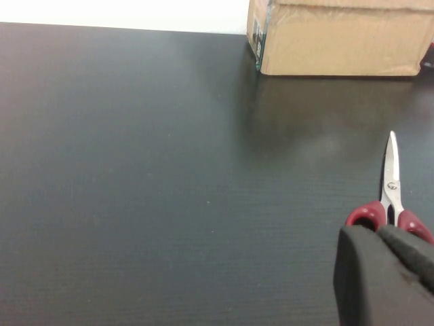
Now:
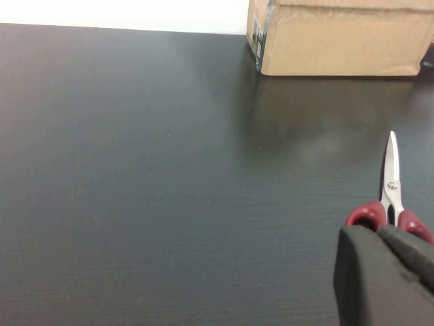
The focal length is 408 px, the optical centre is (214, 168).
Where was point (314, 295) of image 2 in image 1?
[314, 295]
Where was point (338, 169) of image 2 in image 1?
[338, 169]
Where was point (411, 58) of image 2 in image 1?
[411, 58]
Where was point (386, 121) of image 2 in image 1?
[386, 121]
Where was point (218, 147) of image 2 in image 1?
[217, 146]
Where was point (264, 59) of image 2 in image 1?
[263, 58]
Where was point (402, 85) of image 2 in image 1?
[402, 85]
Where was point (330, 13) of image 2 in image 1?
[330, 12]
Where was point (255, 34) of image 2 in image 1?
[255, 33]
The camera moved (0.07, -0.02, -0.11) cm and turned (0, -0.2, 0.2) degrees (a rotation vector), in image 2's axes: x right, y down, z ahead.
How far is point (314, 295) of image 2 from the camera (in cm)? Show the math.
Match in image 1: (314, 295)
Lens distortion: small
With the camera's turn undone = (314, 295) rotated by (0, 0.2, -0.2) degrees = (316, 295)
Shift in x = 316 - 314 = 2 px, too small to triangulate
Estimated depth ≈ 26.5 cm
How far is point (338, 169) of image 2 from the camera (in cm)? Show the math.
Match in image 1: (338, 169)
Lens distortion: small
With the camera's turn undone = (338, 169) rotated by (0, 0.2, -0.2) degrees = (340, 169)
Shift in x = 340 - 338 = 2 px, too small to triangulate
Estimated depth ≈ 36.2 cm
